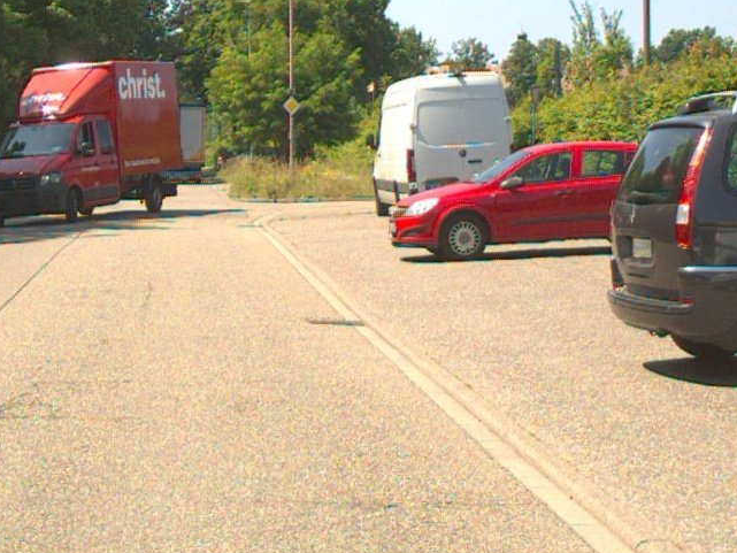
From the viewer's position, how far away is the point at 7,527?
7609mm

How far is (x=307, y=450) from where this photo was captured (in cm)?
986

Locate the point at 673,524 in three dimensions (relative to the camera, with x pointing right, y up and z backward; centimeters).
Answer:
(125, -97, -790)

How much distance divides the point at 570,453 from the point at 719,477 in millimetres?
986

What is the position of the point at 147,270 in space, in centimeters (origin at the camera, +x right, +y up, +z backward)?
(-278, 6, -2330)

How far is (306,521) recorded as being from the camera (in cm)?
785

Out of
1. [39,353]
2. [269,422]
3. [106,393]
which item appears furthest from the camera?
[39,353]

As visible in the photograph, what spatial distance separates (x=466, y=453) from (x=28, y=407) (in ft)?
9.64

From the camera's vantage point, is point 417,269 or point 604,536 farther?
point 417,269

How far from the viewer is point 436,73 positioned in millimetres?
32841

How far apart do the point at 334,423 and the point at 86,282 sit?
10968 mm

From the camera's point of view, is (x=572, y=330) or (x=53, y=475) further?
(x=572, y=330)

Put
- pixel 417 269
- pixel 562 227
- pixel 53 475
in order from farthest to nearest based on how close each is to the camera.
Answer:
pixel 562 227 > pixel 417 269 > pixel 53 475

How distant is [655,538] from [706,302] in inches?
184

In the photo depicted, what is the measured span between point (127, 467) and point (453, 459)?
1685mm

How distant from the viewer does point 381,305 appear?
1893cm

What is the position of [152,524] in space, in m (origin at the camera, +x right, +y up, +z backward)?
(-0.89, -0.97, -7.69)

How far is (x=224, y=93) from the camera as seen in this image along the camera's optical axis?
7563cm

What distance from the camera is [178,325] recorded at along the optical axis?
1640 centimetres

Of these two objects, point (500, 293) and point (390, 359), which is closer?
point (390, 359)

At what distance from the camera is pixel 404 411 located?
37.2 feet

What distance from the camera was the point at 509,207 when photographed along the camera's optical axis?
25.0m

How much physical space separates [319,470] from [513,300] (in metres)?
9.78
